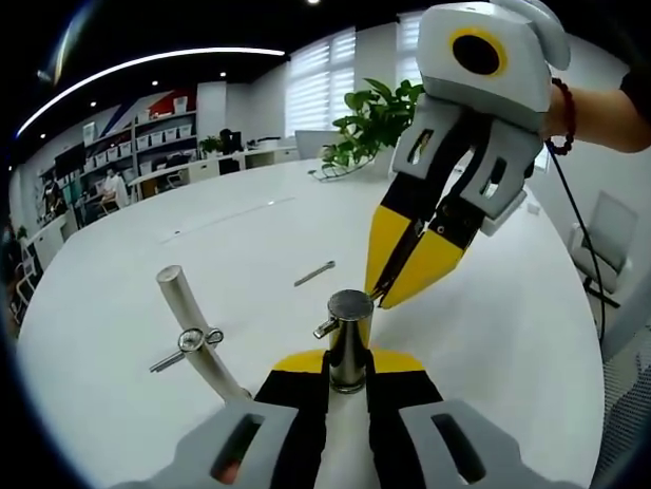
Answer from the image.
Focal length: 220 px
### In three-dimensional space, how far apart are the spot at pixel 307,331 and the spot at pixel 383,377 (mm)?
92

### The spot at pixel 367,243 closer than 500 mm to the lens?
Yes.

### Need to know if the spot at pixel 383,377 is further from the camera than the spot at pixel 255,191.
No.

### Which is closer to where the photo was taken from, the spot at pixel 307,331 or the spot at pixel 202,174?
spot at pixel 307,331

